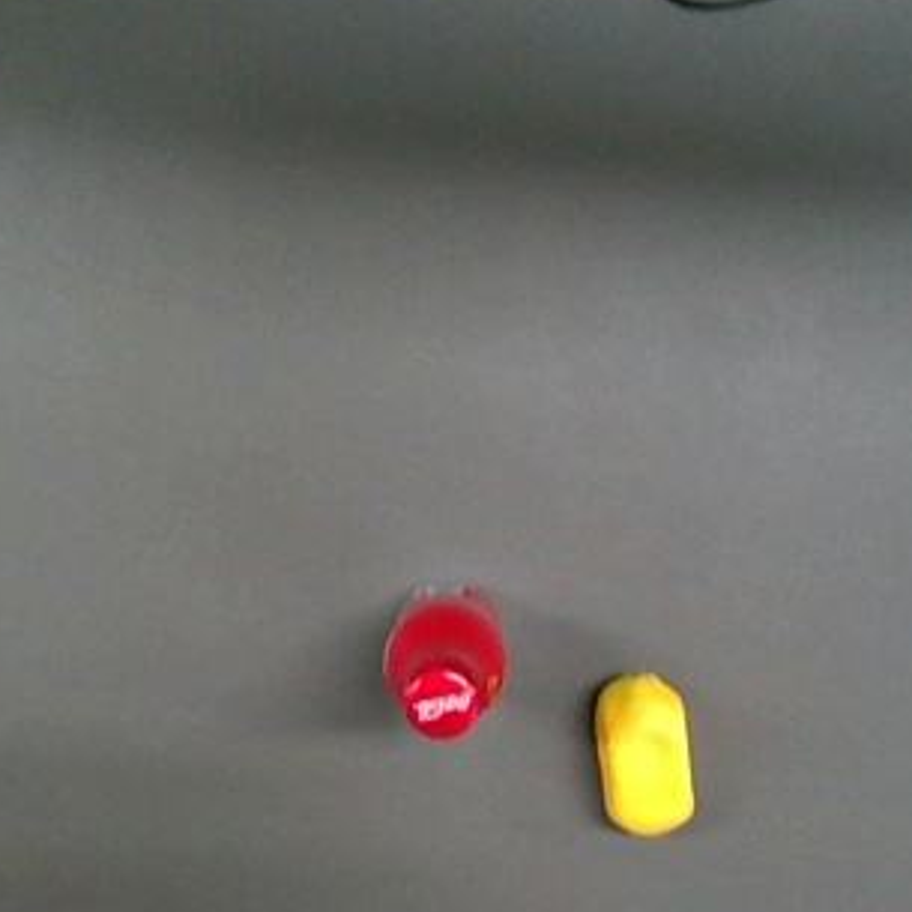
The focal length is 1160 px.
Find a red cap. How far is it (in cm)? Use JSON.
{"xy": [447, 701], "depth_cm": 40.9}
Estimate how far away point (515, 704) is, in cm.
59.9
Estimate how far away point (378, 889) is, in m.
0.615
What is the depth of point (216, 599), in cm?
59.2
